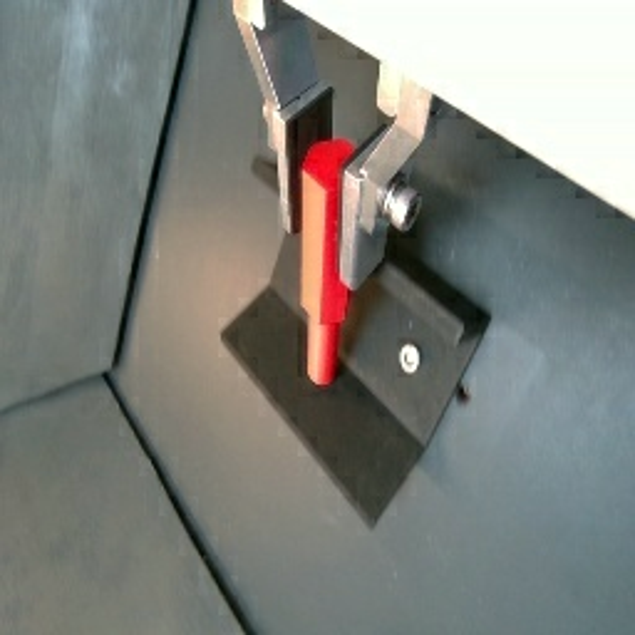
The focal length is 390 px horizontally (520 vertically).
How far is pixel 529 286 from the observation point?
16.8 centimetres

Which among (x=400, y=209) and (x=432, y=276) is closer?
(x=400, y=209)

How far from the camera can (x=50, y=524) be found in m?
0.33

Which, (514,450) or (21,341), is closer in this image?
(514,450)

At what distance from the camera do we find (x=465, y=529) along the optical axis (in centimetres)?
18.9

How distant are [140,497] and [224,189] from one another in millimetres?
210

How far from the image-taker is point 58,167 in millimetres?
313

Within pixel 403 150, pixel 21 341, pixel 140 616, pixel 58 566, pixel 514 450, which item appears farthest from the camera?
pixel 21 341

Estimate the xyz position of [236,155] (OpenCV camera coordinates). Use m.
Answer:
(-0.051, -0.085, 0.270)

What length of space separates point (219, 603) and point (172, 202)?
0.24 metres

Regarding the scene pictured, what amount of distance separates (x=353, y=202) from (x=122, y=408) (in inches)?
13.41

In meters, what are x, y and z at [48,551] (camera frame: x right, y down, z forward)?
(-0.217, 0.146, 0.318)

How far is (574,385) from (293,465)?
6.31 inches

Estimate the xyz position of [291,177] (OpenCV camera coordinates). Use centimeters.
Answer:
(-0.7, -3.8, 13.9)

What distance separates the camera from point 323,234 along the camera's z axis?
142 millimetres

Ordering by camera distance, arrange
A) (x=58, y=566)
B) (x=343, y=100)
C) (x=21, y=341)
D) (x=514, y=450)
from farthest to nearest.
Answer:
(x=21, y=341)
(x=58, y=566)
(x=343, y=100)
(x=514, y=450)

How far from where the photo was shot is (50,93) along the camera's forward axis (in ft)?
0.97

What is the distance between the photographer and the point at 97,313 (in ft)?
1.17

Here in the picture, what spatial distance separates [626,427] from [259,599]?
237mm

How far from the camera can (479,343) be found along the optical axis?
0.18 metres

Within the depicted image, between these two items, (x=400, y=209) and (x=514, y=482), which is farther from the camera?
(x=514, y=482)

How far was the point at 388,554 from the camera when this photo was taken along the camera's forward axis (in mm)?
214

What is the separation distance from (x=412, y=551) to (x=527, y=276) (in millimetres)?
121
